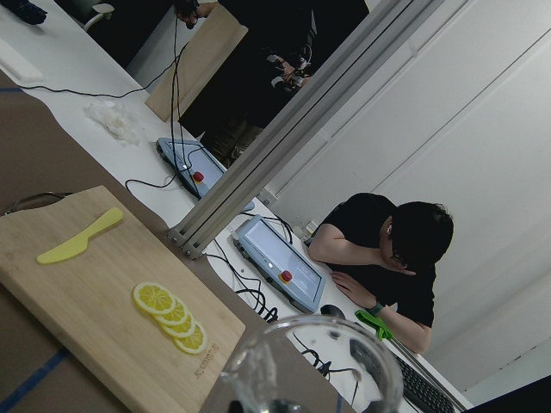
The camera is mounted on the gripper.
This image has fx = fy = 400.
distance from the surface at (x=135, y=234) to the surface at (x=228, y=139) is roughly 109.8 centimetres
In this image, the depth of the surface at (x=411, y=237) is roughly 113.5 centimetres.
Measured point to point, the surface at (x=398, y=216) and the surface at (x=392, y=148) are 136.6 centimetres apart.
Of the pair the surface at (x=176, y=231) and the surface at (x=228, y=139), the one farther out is the surface at (x=228, y=139).
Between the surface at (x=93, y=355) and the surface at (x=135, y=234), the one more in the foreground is the surface at (x=93, y=355).
